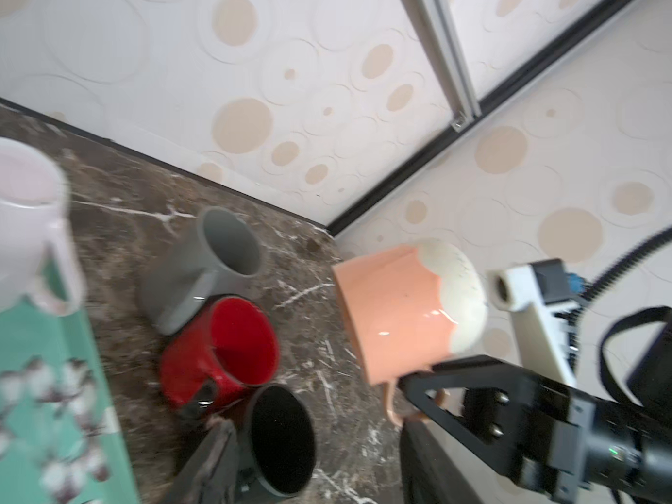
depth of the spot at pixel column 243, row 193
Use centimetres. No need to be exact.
66cm
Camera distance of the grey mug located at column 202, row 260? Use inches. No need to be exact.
11in
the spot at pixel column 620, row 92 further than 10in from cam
Yes
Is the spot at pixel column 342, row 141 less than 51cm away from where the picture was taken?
No
